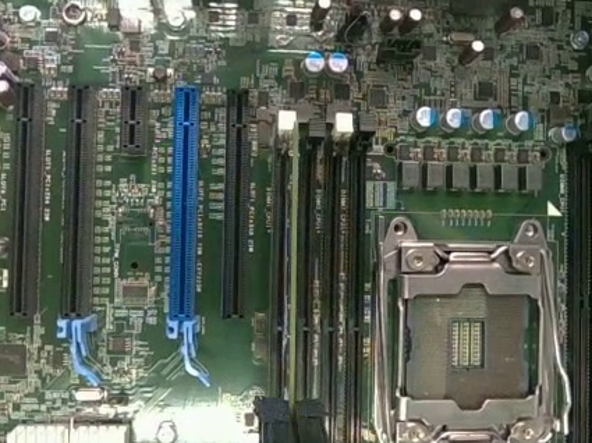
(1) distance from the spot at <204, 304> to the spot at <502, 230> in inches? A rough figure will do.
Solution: 5
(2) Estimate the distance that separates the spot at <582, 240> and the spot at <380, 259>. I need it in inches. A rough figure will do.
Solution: 3
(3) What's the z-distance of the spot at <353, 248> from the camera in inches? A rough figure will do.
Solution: 9
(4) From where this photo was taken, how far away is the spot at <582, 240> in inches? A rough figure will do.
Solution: 9
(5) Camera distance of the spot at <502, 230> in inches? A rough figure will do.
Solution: 9
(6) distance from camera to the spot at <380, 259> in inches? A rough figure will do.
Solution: 9
